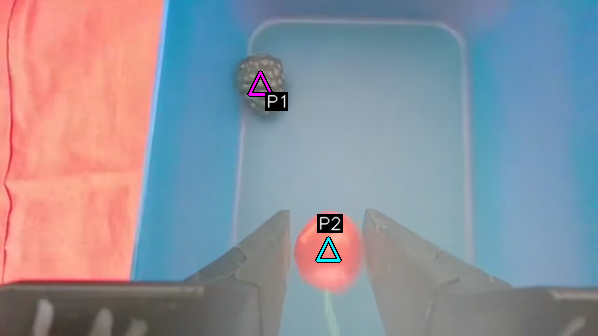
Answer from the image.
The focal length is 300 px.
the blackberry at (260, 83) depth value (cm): 13.4
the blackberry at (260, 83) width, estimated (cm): 2.1
